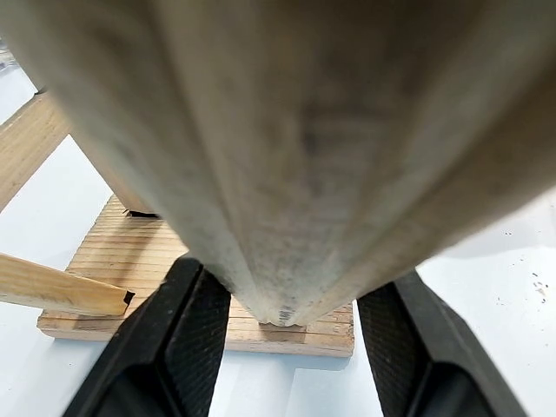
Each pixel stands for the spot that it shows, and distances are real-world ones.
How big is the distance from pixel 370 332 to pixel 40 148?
7.29 inches

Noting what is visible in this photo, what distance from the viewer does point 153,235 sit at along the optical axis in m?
0.209

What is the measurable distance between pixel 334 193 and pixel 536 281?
260 millimetres

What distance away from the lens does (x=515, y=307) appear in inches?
7.79

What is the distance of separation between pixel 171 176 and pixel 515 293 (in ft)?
0.864

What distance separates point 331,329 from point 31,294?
153 mm

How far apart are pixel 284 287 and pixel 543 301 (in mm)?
240

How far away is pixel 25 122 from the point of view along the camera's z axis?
5.37 inches

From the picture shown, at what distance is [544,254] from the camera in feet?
0.718

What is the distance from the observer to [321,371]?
6.88 inches

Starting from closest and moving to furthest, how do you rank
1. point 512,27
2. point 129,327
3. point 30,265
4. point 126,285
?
point 512,27 → point 129,327 → point 30,265 → point 126,285

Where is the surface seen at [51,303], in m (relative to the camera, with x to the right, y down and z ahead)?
(-0.120, 0.041, 0.135)

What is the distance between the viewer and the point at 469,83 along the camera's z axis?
0.031m

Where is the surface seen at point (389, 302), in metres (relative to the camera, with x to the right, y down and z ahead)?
(0.026, 0.020, 0.065)

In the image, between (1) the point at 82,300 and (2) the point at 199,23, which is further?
(1) the point at 82,300

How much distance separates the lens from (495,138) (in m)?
0.035

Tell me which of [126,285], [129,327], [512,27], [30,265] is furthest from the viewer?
[126,285]

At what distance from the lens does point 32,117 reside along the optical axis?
0.139 m

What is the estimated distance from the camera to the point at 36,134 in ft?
0.458

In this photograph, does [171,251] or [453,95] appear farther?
[171,251]

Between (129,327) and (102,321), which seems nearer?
(129,327)

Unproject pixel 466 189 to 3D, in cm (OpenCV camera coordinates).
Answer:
(2.8, -0.5, 4.0)

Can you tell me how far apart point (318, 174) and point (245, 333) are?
152 mm
